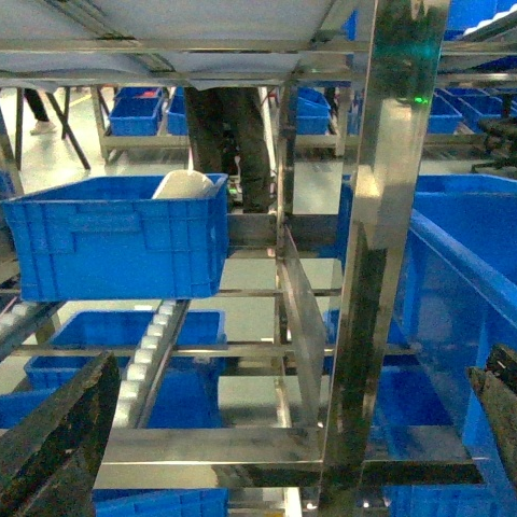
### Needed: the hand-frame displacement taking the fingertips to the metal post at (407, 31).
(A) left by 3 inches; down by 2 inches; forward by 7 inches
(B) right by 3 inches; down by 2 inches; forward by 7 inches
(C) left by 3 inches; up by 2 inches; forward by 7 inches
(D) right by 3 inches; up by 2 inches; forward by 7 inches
D

